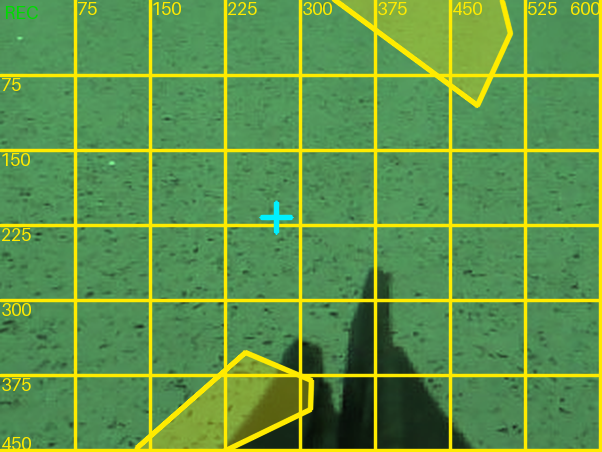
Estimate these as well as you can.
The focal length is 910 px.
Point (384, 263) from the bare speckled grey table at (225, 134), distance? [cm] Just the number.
10.9

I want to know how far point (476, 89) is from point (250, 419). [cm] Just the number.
35.4

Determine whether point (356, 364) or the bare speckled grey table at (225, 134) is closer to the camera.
point (356, 364)

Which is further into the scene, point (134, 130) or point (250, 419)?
point (134, 130)

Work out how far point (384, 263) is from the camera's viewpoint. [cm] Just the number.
28.5

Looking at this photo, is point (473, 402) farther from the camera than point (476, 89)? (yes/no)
no

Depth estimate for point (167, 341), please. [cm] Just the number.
24.5

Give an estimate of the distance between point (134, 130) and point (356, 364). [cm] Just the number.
25.7

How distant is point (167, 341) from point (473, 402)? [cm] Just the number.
8.2

